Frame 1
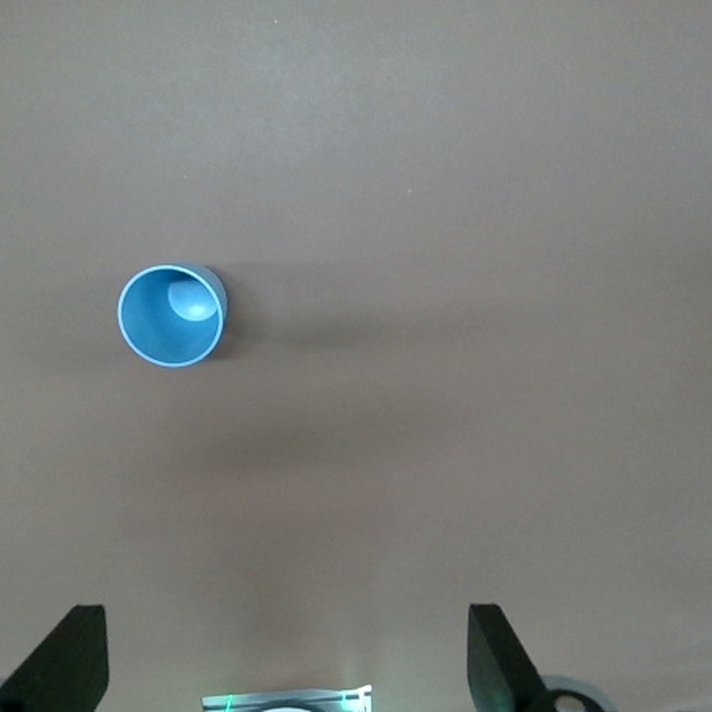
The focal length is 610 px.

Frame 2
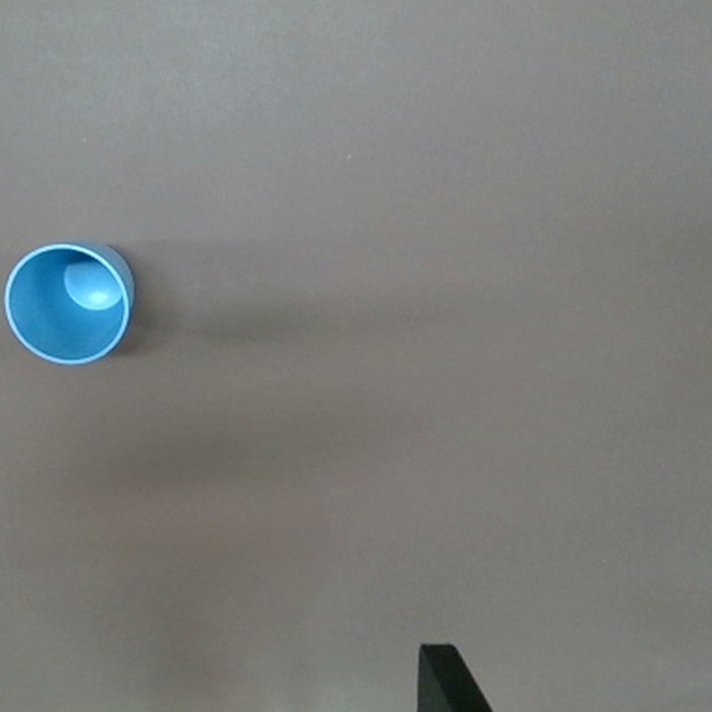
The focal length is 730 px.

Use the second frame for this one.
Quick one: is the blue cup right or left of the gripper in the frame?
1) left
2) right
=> 1
